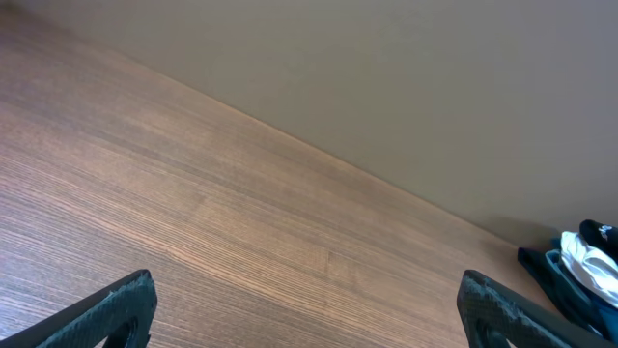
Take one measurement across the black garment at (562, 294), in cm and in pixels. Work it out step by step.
Real span: about 5.1 cm
Edges: (553, 302), (577, 283)
Span in pixels = sqrt((577 - 553)^2 + (302 - 283)^2) = 31 px
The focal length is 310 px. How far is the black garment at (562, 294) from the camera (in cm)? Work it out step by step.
Distance = focal length * real span / span in pixels = 310 * 5.1 / 31 = 51.0 cm
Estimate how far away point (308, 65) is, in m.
0.555
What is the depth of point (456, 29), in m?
0.501
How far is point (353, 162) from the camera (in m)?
0.646
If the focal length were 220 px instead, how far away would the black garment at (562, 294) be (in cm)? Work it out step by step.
Distance = focal length * real span / span in pixels = 220 * 5.1 / 31 = 36.2 cm
